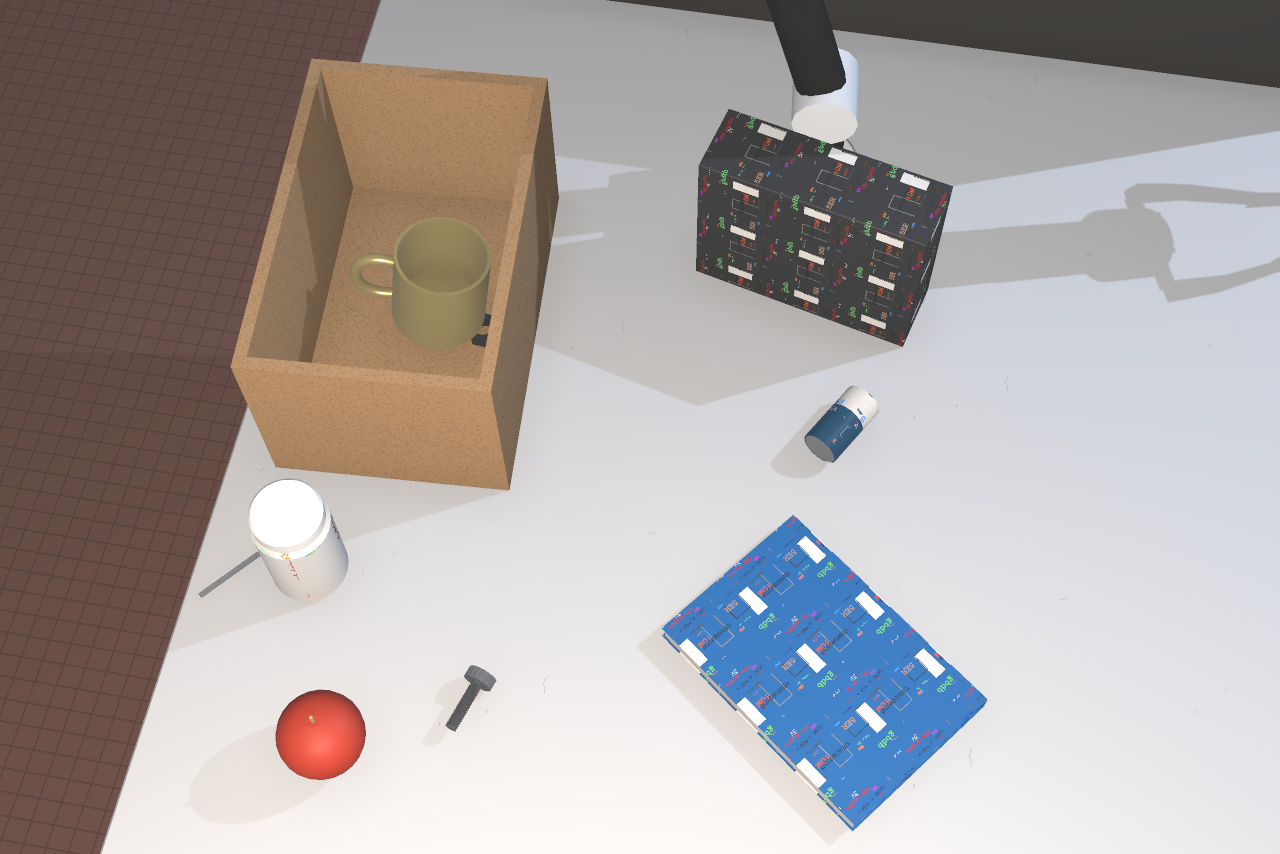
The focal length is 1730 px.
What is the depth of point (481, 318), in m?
1.49
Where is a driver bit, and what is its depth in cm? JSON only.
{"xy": [229, 574], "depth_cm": 140.9}
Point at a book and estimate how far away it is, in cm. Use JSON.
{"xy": [823, 670], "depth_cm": 134.9}
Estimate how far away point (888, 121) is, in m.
1.62
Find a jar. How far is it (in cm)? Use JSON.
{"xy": [298, 539], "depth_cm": 130.7}
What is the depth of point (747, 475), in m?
1.45
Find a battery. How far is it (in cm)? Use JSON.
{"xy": [841, 424], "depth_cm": 143.4}
